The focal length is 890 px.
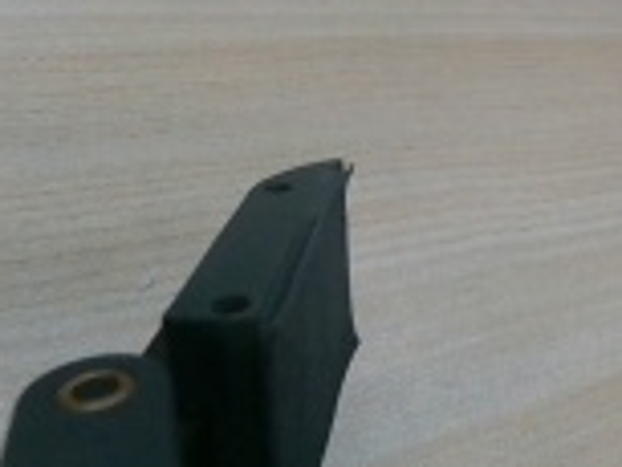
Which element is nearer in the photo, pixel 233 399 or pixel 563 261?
pixel 233 399

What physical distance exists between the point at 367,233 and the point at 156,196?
0.035 meters

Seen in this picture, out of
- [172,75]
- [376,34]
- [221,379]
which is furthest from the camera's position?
[376,34]

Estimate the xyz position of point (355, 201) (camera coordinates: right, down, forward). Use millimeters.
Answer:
(8, -6, 158)

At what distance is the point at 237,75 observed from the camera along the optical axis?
0.165 metres

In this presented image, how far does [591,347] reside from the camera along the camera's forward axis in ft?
0.517

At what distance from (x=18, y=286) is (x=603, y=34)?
0.501 feet

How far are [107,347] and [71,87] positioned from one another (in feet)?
0.152

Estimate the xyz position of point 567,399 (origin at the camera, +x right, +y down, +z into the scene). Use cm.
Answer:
(4.4, 2.9, 15.0)

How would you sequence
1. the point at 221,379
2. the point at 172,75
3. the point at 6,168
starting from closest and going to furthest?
the point at 221,379 → the point at 6,168 → the point at 172,75

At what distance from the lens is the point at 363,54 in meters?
0.180

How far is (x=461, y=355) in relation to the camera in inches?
5.81

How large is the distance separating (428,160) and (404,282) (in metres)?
0.029

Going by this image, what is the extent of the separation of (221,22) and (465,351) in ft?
0.253

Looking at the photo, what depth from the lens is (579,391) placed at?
15.1 centimetres

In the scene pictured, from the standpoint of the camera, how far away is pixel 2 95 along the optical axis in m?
0.147

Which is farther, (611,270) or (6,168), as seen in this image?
(611,270)

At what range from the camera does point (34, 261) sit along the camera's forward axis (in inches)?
5.26

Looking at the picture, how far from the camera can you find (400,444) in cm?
13.5

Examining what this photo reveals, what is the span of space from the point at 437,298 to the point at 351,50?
0.187ft

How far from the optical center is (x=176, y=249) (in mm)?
142

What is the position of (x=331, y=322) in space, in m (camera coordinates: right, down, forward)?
(0.003, 0.009, 0.096)
